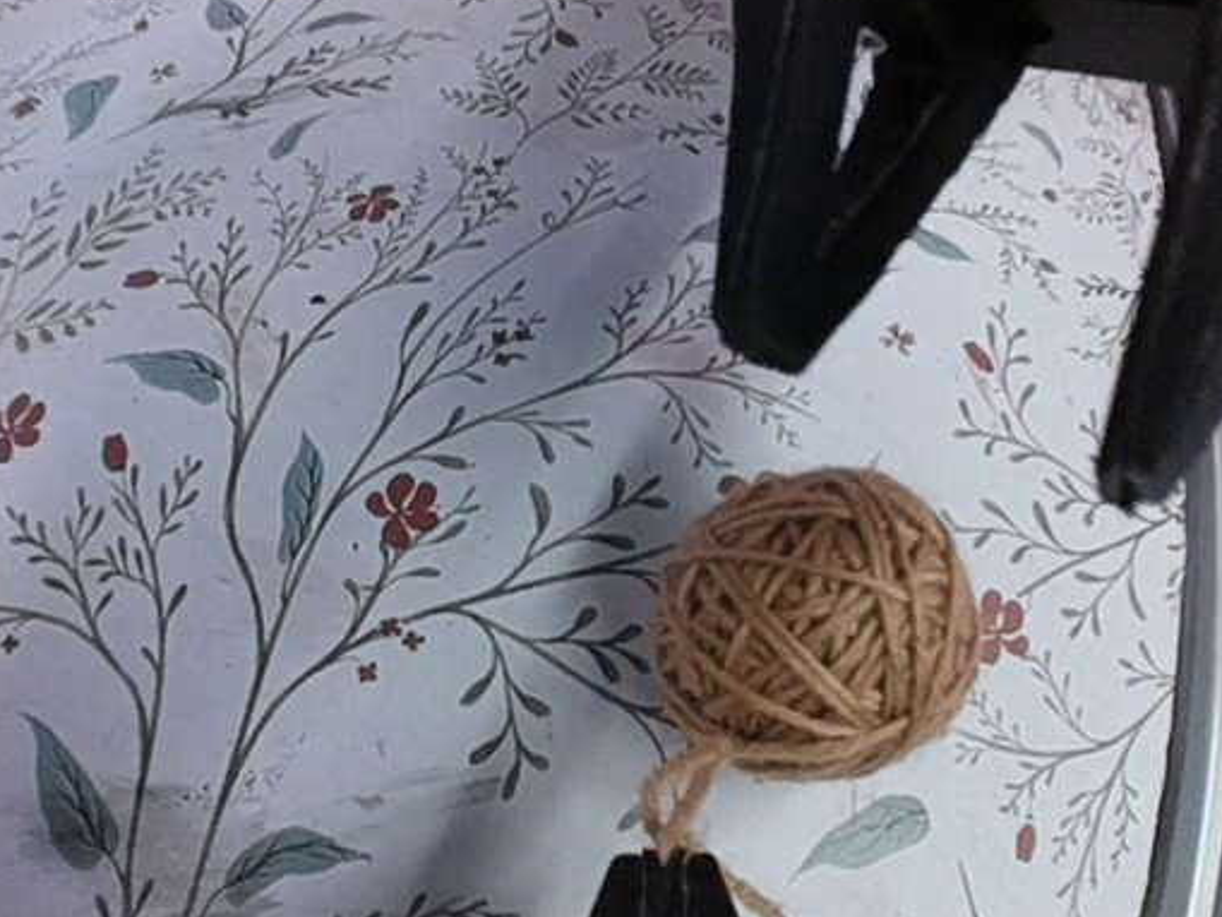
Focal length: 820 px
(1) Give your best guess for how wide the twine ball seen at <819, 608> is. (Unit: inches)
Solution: 1.9 inches wide.
